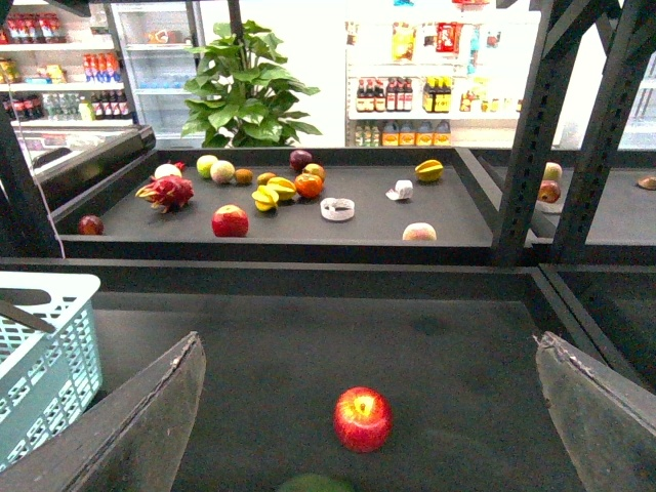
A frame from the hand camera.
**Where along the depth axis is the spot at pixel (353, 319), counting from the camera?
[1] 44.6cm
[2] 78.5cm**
2

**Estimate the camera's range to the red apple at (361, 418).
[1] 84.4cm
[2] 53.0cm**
2

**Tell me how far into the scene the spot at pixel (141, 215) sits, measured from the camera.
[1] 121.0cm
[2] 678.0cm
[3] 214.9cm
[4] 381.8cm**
1

